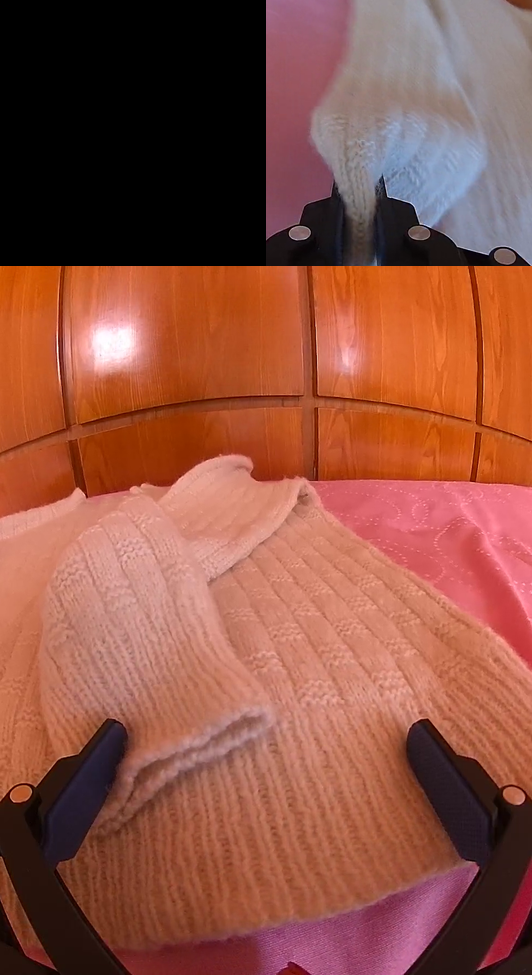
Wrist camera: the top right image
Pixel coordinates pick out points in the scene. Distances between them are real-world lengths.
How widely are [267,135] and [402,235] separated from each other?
0.402 ft

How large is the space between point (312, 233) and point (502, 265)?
2.21 inches

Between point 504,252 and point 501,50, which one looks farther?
point 501,50

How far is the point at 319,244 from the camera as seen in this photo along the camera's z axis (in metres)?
0.07

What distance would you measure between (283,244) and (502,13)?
0.51 metres

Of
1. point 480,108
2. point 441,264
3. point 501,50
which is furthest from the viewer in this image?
point 501,50

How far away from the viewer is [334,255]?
7.2 cm

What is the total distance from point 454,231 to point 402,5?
0.22m

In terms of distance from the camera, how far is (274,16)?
21.3 centimetres

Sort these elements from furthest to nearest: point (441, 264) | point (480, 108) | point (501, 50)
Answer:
point (501, 50) > point (480, 108) > point (441, 264)

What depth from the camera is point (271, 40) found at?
200 millimetres

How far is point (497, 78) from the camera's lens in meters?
0.33

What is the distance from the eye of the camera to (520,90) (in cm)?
34.2

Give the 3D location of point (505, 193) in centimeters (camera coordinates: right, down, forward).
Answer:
(10.0, 5.6, 24.3)

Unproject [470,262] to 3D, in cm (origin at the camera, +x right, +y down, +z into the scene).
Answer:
(2.2, 3.9, 7.6)

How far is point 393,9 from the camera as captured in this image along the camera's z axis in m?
0.26

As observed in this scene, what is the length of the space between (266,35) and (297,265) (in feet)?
0.64

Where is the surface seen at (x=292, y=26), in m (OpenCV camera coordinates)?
(-0.091, -0.093, 0.218)

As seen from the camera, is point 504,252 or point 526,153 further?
point 526,153

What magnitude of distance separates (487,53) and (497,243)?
23.5 cm

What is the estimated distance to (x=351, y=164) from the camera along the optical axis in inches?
4.64

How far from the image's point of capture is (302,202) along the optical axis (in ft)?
0.52

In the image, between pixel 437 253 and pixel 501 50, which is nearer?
pixel 437 253
